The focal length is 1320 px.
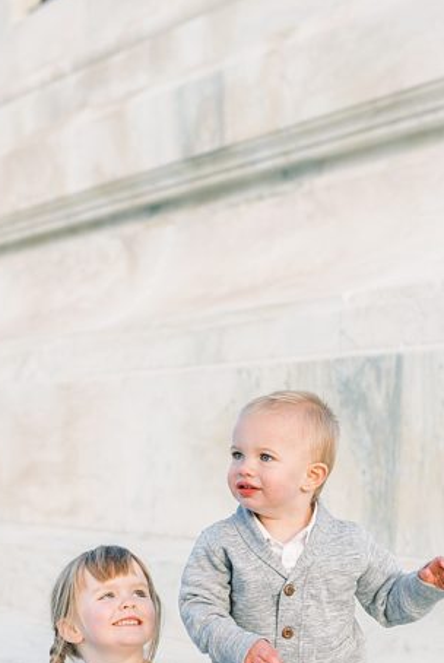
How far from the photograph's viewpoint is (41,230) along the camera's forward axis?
6.85 metres

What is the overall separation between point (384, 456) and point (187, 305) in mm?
1667

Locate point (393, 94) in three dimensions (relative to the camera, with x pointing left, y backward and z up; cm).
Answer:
(-61, -480, 83)

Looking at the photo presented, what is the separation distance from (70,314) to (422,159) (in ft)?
6.91

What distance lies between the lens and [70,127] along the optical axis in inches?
256

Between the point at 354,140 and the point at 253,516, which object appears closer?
the point at 253,516

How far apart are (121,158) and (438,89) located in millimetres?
1884

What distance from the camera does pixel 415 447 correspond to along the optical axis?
383cm

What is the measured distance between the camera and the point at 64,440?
17.6 feet

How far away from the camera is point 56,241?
6.83 metres

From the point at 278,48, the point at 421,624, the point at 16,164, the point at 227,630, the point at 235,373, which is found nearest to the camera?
the point at 227,630

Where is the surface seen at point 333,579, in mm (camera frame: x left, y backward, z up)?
(-214, -2492, -471)

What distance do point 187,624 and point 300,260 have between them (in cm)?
280

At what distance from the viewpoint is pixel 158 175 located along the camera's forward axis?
5.95 m

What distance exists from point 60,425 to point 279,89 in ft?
5.23

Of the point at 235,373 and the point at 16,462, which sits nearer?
the point at 235,373

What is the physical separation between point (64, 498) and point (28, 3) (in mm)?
4084

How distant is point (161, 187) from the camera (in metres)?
5.98

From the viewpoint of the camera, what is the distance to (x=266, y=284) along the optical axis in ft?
16.9

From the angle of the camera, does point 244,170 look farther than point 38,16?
No

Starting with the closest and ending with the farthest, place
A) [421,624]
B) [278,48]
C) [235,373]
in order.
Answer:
[421,624] → [235,373] → [278,48]

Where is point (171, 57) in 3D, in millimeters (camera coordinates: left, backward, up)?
(240, -6367, 1281)

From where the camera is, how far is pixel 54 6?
7.80m
